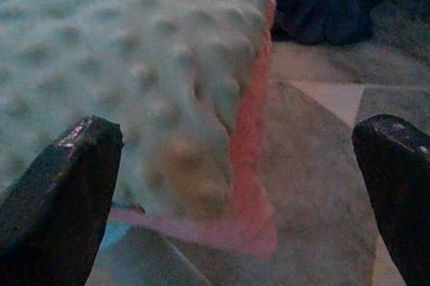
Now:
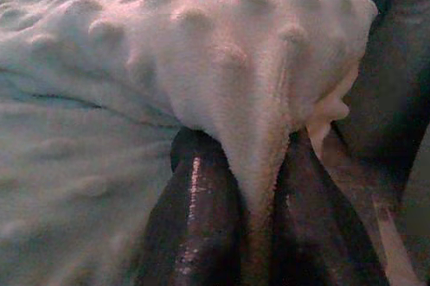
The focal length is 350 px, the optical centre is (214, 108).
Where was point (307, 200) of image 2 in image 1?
on the gripper
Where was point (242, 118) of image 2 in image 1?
moved
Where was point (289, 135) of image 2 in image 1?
on the gripper
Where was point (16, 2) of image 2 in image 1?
out of view
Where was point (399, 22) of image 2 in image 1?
out of view
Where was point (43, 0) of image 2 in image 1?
out of view
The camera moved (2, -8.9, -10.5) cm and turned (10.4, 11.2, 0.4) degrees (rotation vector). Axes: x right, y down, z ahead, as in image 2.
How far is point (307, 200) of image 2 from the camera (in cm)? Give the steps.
Same point in image 1: it moves with the camera, so can't triangulate
Estimated depth ≈ 5.9 cm
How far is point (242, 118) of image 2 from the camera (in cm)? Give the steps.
Same point in image 1: it moved, so can't triangulate
Estimated depth ≈ 6.9 cm
